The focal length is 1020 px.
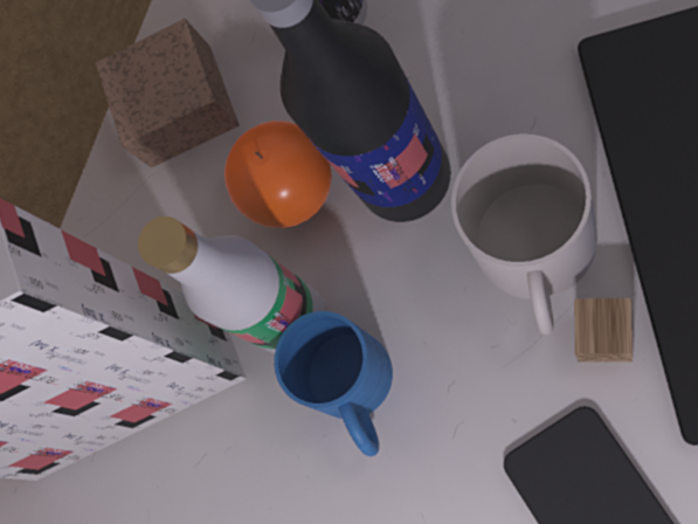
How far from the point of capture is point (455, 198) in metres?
0.685

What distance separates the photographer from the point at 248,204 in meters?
0.768

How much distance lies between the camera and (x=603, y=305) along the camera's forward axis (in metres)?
0.701

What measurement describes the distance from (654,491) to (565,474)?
0.061 meters

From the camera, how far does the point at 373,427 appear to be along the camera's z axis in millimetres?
741

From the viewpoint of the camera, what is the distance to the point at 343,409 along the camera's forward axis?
0.703 m

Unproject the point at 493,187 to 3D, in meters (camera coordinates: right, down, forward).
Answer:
(0.107, -0.055, 0.755)

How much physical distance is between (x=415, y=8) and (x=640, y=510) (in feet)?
1.413

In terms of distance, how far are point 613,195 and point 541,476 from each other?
8.40 inches

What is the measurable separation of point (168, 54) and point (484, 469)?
1.349 ft

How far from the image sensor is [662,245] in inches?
28.61

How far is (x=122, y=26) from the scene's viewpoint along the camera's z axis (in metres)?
1.233

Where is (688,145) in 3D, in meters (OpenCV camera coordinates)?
(0.247, -0.085, 0.739)

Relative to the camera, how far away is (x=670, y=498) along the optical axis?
695 millimetres

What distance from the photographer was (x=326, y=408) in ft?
2.310

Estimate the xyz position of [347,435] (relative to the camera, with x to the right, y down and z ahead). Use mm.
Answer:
(-1, 130, 767)
